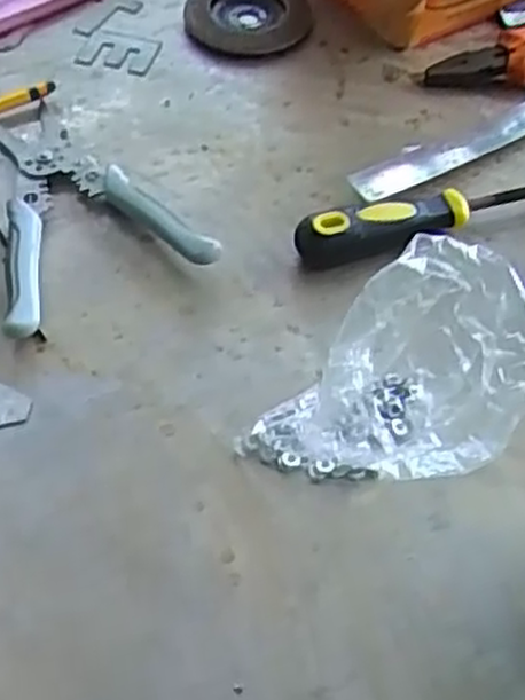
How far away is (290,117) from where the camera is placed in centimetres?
63.1

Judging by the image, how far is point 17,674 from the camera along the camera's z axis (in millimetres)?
401

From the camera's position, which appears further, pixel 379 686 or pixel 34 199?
pixel 34 199

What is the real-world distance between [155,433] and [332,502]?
10.1 centimetres

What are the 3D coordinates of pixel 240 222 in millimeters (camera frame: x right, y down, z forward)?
(-14, -81, 573)

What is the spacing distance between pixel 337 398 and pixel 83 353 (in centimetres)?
14.7

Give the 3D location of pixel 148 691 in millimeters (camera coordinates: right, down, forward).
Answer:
(-50, 150, 398)

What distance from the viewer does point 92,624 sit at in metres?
0.41

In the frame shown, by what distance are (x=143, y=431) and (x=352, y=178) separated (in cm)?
21.7

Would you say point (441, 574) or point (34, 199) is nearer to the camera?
point (441, 574)

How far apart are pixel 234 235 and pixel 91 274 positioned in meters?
0.09

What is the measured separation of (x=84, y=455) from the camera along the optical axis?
0.47 m

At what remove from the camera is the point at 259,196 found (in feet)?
1.95

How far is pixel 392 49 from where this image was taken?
685 millimetres

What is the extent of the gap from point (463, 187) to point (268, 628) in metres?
0.31

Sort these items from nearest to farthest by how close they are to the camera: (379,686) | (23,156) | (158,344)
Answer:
(379,686) → (158,344) → (23,156)

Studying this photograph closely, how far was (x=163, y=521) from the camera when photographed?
0.45 metres

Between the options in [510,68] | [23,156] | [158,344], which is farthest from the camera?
[510,68]

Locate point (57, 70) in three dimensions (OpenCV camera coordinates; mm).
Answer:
(-149, -204, 658)

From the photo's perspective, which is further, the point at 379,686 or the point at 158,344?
the point at 158,344

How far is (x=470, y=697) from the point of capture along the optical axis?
401 mm

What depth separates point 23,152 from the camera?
59.1 centimetres

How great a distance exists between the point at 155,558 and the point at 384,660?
11.6 cm
